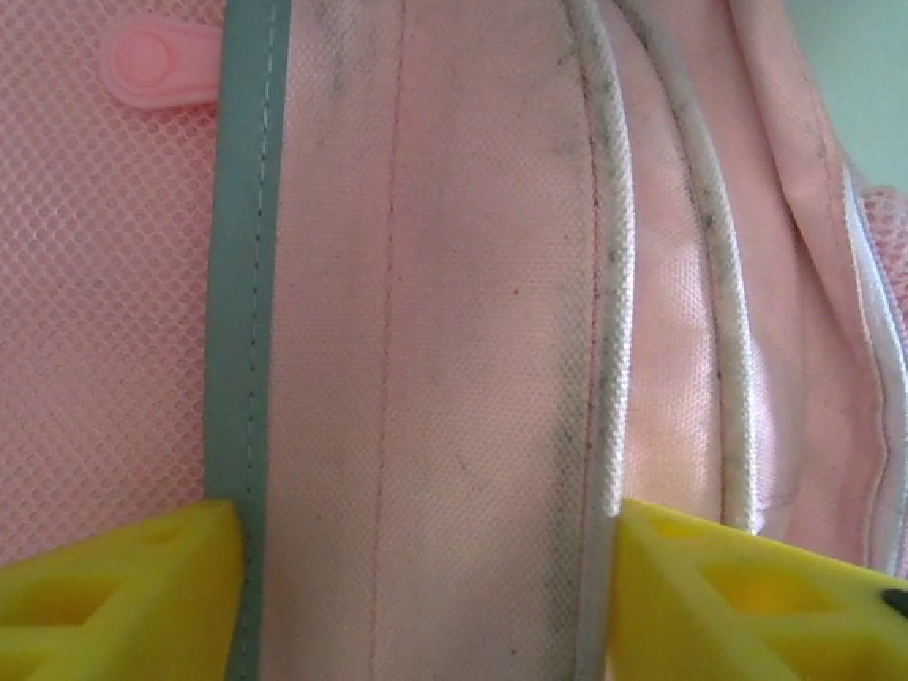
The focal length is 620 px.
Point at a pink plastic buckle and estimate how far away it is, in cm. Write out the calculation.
Pixel: (158, 60)
Edge pixels: (101, 62), (220, 62)
Size in pixels = 220 - 101 = 119 px
Real size ≈ 1.7 cm
Depth = focal length * real size / size in pixels = 620 * 1.7 / 119 = 8.9 cm
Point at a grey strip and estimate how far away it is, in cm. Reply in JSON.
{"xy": [256, 21], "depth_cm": 8.8}
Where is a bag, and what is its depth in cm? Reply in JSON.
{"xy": [577, 263], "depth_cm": 8.3}
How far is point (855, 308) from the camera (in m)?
0.125
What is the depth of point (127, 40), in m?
0.090
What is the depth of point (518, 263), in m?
0.084
